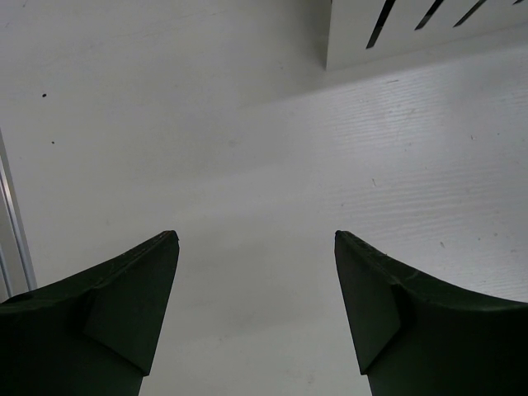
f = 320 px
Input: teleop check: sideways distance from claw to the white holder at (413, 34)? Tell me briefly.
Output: For the white holder at (413, 34): 11.2 cm to the right.
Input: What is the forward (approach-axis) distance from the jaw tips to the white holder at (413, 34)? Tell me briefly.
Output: Close to 15.6 cm.
